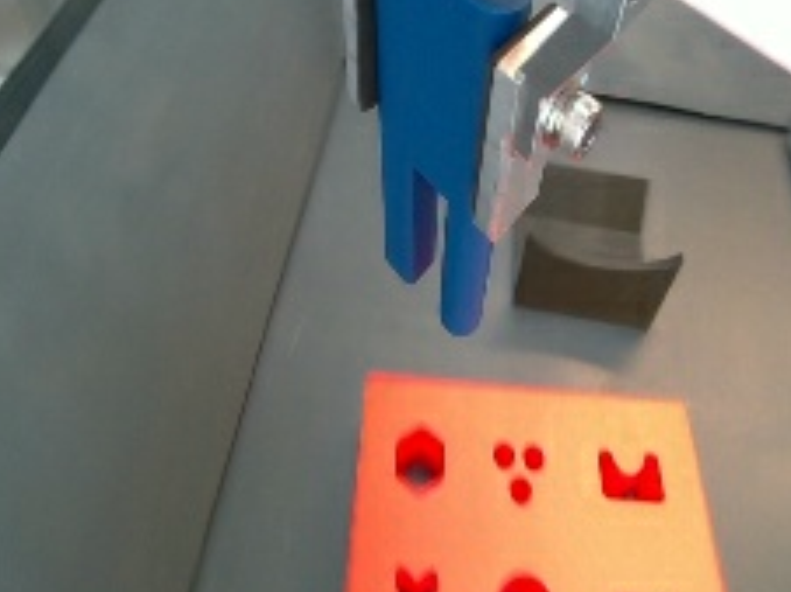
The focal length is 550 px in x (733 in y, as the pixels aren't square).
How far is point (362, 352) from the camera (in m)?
0.47
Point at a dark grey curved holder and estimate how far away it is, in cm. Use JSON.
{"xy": [582, 236], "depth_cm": 51.6}
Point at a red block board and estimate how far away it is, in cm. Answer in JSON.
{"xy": [477, 506], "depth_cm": 35.5}
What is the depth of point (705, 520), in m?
0.35
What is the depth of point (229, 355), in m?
0.43
